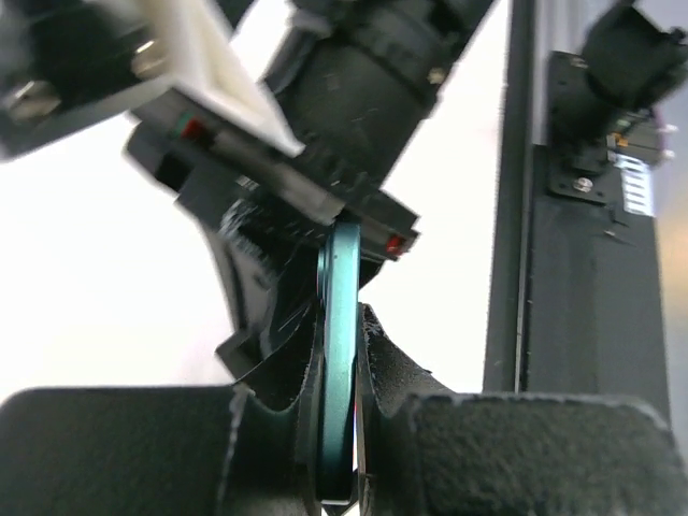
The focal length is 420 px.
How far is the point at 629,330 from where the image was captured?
1.283 feet

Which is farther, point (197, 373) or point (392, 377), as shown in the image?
point (197, 373)

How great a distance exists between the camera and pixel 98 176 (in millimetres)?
393

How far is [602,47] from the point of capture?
369 millimetres

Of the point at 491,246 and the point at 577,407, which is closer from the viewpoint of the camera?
the point at 577,407

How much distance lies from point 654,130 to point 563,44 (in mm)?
151

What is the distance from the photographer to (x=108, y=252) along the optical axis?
369mm

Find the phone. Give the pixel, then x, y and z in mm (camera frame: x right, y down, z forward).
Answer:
[342,356], at (-1, 21, 99)

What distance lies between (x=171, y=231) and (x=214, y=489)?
0.38 meters

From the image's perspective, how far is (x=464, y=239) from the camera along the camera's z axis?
1.345 ft

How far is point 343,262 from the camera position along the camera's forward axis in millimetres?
107

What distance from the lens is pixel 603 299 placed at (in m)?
0.40

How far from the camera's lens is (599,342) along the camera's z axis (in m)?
0.38

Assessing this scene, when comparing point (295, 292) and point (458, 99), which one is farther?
point (458, 99)

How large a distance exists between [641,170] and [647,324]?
0.579 ft

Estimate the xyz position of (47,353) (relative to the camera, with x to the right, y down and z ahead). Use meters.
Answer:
(-0.240, 0.071, 0.336)

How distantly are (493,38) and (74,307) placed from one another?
21.08 inches

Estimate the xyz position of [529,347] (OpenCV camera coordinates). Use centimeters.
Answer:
(16.4, 7.4, 37.7)
